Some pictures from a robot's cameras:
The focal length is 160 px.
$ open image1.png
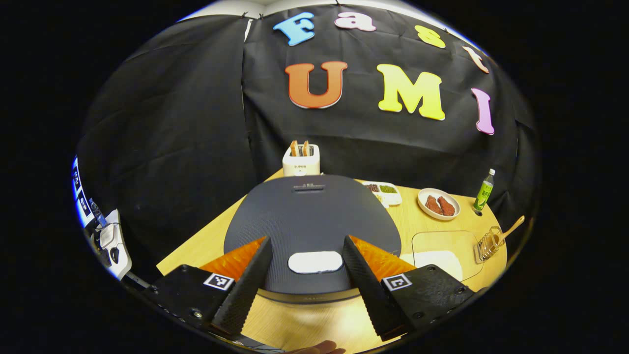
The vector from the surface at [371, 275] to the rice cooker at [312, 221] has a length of 11.1 cm.
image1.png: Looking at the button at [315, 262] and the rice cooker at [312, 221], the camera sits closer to the button.
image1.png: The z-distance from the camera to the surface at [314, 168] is 51.0 cm.
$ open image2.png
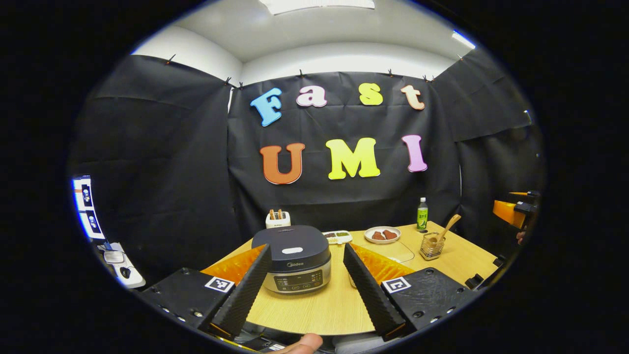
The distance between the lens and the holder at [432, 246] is 40.6 cm.
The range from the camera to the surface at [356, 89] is 98.7 cm.
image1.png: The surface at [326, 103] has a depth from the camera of 66.7 cm.
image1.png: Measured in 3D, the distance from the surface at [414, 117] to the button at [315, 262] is 76.8 cm.
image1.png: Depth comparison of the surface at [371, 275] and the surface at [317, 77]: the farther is the surface at [317, 77].
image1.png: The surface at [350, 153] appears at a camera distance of 74.8 cm.
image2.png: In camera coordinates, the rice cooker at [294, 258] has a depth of 29.6 cm.
